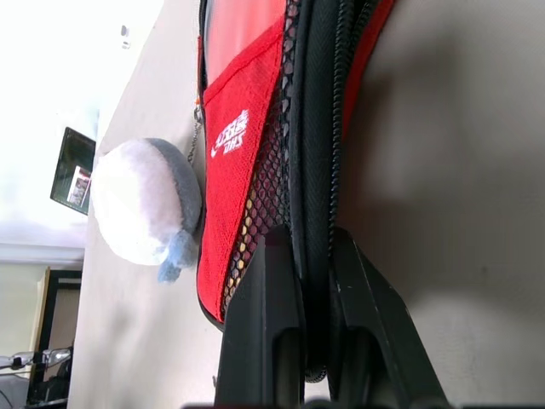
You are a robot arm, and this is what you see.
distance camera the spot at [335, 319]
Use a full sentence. The spot at [335, 319] has a depth from the camera of 2.5 in.
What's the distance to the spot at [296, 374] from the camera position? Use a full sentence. From the look of it, the spot at [296, 374] is 2.5 in from the camera.
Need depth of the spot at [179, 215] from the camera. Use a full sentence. The camera sees the spot at [179, 215] at a depth of 9.2 in.
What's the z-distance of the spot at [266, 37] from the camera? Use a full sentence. The range from the camera to the spot at [266, 37] is 5.2 in.
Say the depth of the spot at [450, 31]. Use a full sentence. The estimated depth of the spot at [450, 31] from the camera is 3.9 in.
